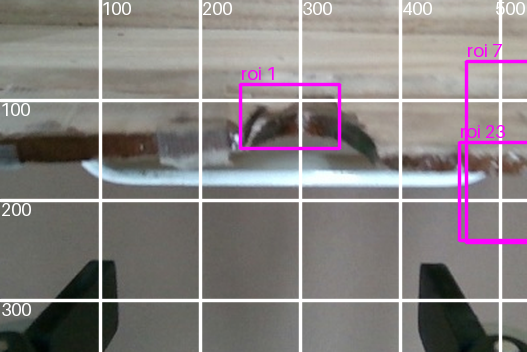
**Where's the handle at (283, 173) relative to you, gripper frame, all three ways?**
Right: 0.2 inches, then up: 1.4 inches, then forward: 0.8 inches

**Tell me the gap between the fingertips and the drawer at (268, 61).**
3.1 inches

